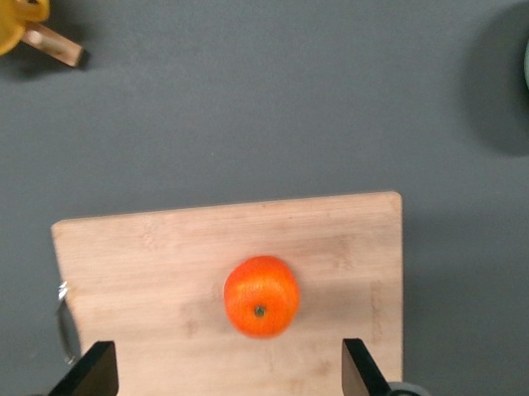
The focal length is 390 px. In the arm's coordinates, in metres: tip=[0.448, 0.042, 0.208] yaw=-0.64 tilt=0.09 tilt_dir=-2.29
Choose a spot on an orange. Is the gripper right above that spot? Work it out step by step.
Orange: pixel (262, 289)
Spot straight below the gripper: (245, 245)
Error right in the picture ≈ 0.016 m
Error up in the picture ≈ -0.024 m
Picture right, in the arm's axes = (cos(yaw), sin(yaw)) = (cos(-0.64), sin(-0.64)) = (0.802, -0.597)
Picture up, in the arm's axes = (-sin(yaw), cos(yaw)) = (0.597, 0.802)
Move = error right × picture right + error up × picture up = 0.016 × (0.802, -0.597) + (-0.024) × (0.597, 0.802) = (-0.001, -0.029) m
New position = tip + move = (0.448, 0.042) + (-0.001, -0.029) = (0.447, 0.013) m
Length of the move = √((-0.001)² + (-0.029)²) = 0.029 m
Lined up (within 0.02 m)? 0.029 ≥ 0.02, so no
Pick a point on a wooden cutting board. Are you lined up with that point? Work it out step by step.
Wooden cutting board: pixel (144, 275)
Spot straight below the gripper: (245, 245)
Error right in the picture ≈ -0.099 m
Error up in the picture ≈ -0.028 m
Picture right, in the arm's axes = (cos(yaw), sin(yaw)) = (cos(-0.64), sin(-0.64)) = (0.802, -0.597)
Picture up, in the arm's axes = (-sin(yaw), cos(yaw)) = (0.597, 0.802)
Move = error right × picture right + error up × picture up = -0.099 × (0.802, -0.597) + (-0.028) × (0.597, 0.802) = (-0.096, 0.037) m
New position = tip + move = (0.448, 0.042) + (-0.096, 0.037) = (0.352, 0.079) m
Length of the move = √((-0.096)² + 0.037²) = 0.103 m
Lined up (within 0.02 m)? 0.103 ≥ 0.02, so no
